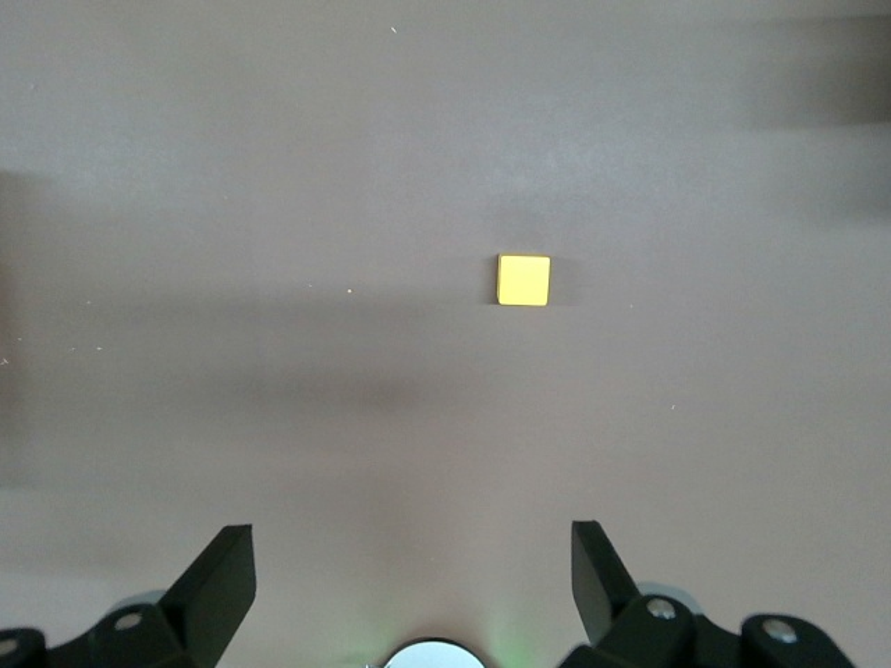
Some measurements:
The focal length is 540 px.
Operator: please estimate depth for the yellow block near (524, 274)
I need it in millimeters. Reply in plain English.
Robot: The distance from the camera to the yellow block near (524, 274) is 549 millimeters.
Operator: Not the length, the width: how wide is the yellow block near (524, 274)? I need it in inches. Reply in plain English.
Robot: The physical width of the yellow block near (524, 274) comes out to 2.0 inches.
